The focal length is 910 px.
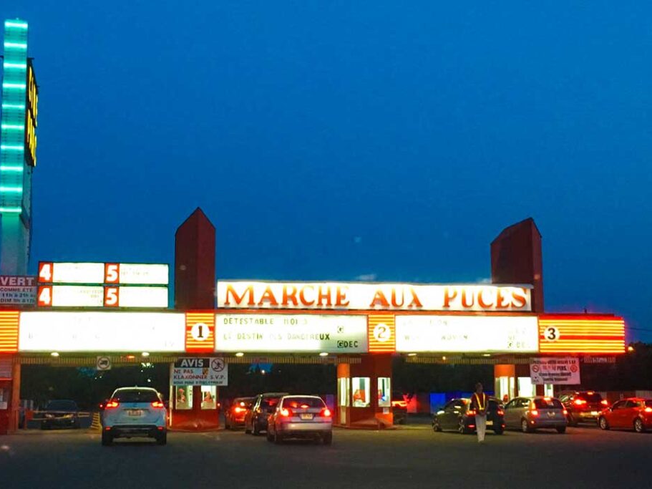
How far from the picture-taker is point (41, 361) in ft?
118

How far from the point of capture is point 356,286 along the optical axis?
123 ft

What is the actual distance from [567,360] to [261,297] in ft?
43.1

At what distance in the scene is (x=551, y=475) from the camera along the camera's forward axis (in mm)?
15905

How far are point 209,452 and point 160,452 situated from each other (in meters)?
1.22

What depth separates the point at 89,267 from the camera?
1457 inches

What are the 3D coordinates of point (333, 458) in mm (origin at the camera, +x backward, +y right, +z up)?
(-20034, 173, -4701)

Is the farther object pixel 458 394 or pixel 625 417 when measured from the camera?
pixel 458 394

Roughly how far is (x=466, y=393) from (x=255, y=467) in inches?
1964

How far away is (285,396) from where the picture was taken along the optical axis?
26.6m

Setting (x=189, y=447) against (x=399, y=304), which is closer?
(x=189, y=447)

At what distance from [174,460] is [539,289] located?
24654mm

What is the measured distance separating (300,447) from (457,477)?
9.80 m

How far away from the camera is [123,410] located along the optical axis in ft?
81.4

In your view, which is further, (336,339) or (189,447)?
(336,339)

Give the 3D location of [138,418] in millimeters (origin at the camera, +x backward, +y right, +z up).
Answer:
(-24865, -5125, -4754)

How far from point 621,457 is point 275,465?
7.72 meters

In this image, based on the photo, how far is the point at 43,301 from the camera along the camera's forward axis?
35.8 m

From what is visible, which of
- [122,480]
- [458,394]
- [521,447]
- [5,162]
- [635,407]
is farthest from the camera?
[458,394]

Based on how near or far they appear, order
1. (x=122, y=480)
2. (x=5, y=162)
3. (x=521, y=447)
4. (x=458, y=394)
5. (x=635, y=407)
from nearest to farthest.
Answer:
1. (x=122, y=480)
2. (x=521, y=447)
3. (x=635, y=407)
4. (x=5, y=162)
5. (x=458, y=394)

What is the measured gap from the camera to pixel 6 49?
178 feet

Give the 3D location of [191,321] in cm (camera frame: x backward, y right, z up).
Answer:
(-3557, -526, -302)

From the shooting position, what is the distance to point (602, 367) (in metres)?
70.3
